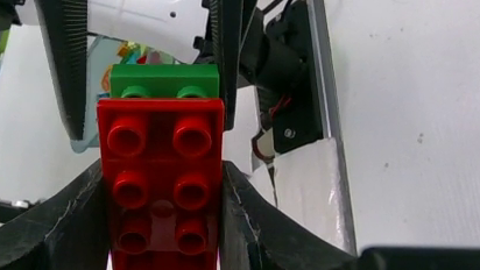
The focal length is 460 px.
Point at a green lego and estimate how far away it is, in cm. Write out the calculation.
Position in the image: (133, 82)
Edges: (111, 80), (218, 80)
Span in the image = 218 − 111 = 107 px
True span ≈ 3.1 cm
Depth = focal length × true span ÷ span in the image = 460 × 3.1 ÷ 107 = 13.3 cm
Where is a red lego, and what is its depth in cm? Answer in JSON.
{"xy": [162, 143], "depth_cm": 11.9}
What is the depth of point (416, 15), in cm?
44.9
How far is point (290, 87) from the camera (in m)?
0.557
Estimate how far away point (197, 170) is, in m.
0.121
